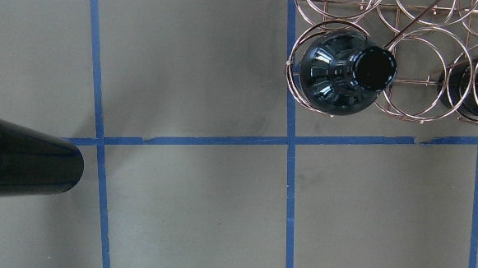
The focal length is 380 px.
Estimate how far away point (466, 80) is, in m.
0.385
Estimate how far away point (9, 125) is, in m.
0.349
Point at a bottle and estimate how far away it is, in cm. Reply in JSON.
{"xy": [346, 70], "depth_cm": 23.3}
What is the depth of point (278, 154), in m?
0.490
